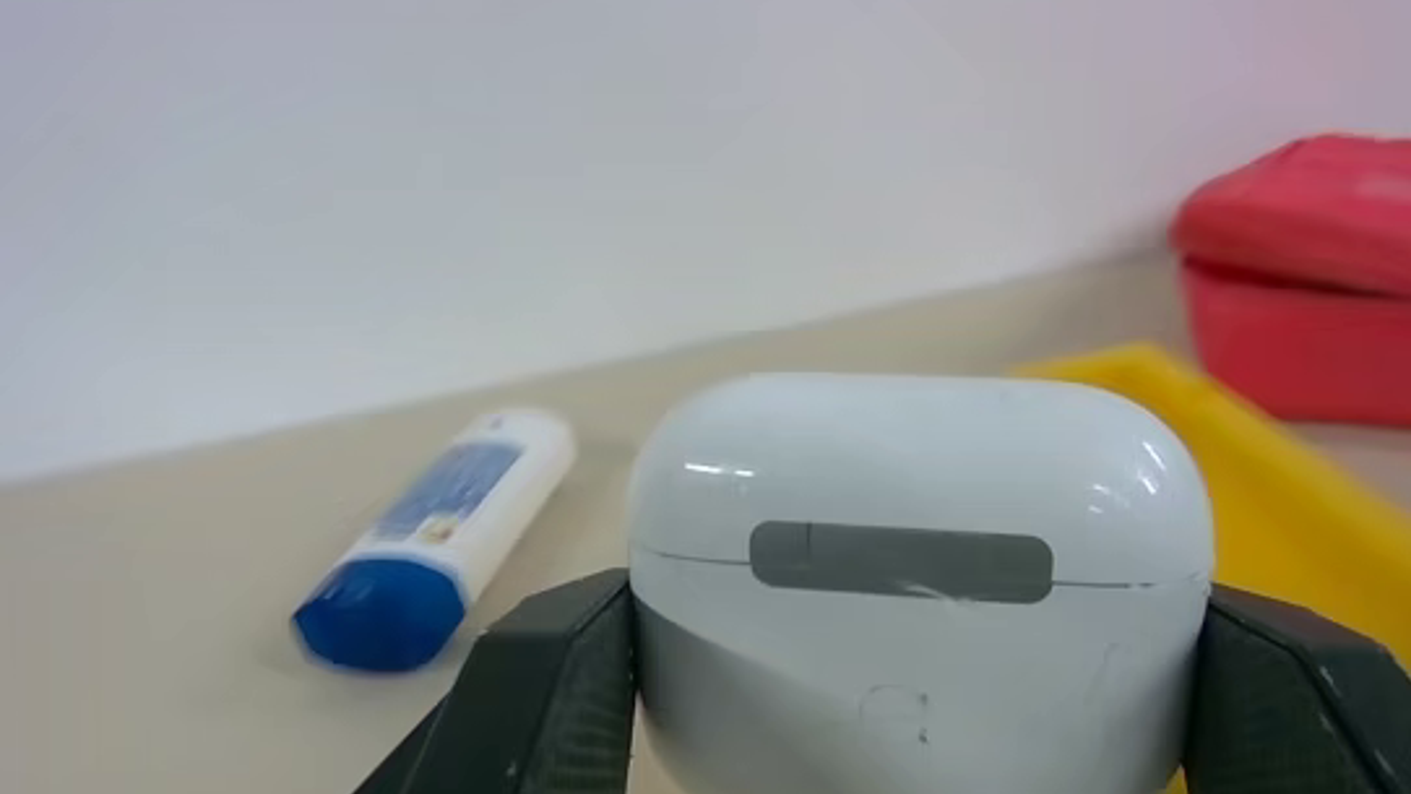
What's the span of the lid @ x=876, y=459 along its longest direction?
About 1.9 inches.
